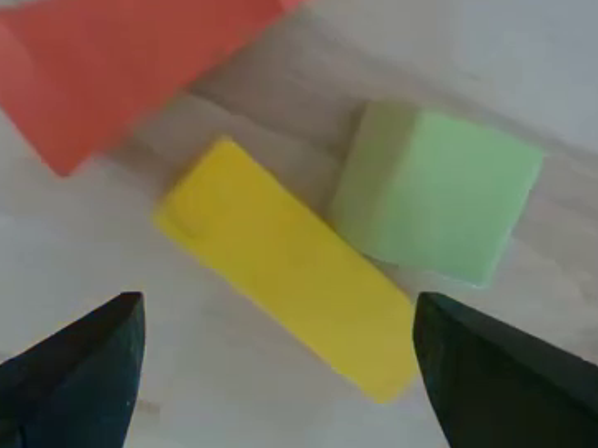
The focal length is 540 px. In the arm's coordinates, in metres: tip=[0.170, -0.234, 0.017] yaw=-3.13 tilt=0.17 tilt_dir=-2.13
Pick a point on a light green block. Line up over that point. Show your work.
Light green block: pixel (437, 193)
Spot straight below the gripper: (280, 304)
Error right in the picture ≈ 0.027 m
Error up in the picture ≈ 0.027 m
Picture right, in the arm's axes = (cos(yaw), sin(yaw)) = (cos(-3.13), sin(-3.13)) = (-1.000, -0.012)
Picture up, in the arm's axes = (-sin(yaw), cos(yaw)) = (0.012, -1.000)
Move = error right × picture right + error up × picture up = 0.027 × (-1.000, -0.012) + 0.027 × (0.012, -1.000) = (-0.027, -0.027) m
New position = tip + move = (0.170, -0.234) + (-0.027, -0.027) = (0.143, -0.261) m
Distance to move = √((-0.027)² + (-0.027)²) = 0.038 m
Already lined up (within 0.02 m)? 0.038 ≥ 0.02, so no
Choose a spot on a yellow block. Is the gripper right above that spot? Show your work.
Yellow block: pixel (292, 269)
Spot straight below the gripper: (280, 304)
Error right in the picture ≈ 0.002 m
Error up in the picture ≈ 0.008 m
Picture right, in the arm's axes = (cos(yaw), sin(yaw)) = (cos(-3.13), sin(-3.13)) = (-1.000, -0.012)
Picture up, in the arm's axes = (-sin(yaw), cos(yaw)) = (0.012, -1.000)
Move = error right × picture right + error up × picture up = 0.002 × (-1.000, -0.012) + 0.008 × (0.012, -1.000) = (-0.002, -0.008) m
New position = tip + move = (0.170, -0.234) + (-0.002, -0.008) = (0.168, -0.242) m
Distance to move = √((-0.002)² + (-0.008)²) = 0.008 m
Lined up (within 0.02 m)? 0.008 < 0.02, so yes
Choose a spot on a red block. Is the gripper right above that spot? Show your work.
Red block: pixel (134, 33)
Spot straight below the gripper: (280, 304)
Error right in the picture ≈ -0.028 m
Error up in the picture ≈ 0.055 m
Picture right, in the arm's axes = (cos(yaw), sin(yaw)) = (cos(-3.13), sin(-3.13)) = (-1.000, -0.012)
Picture up, in the arm's axes = (-sin(yaw), cos(yaw)) = (0.012, -1.000)
Move = error right × picture right + error up × picture up = -0.028 × (-1.000, -0.012) + 0.055 × (0.012, -1.000) = (0.029, -0.055) m
New position = tip + move = (0.170, -0.234) + (0.029, -0.055) = (0.199, -0.289) m
Distance to move = √(0.029² + (-0.055)²) = 0.062 m
Lined up (within 0.02 m)? 0.062 ≥ 0.02, so no
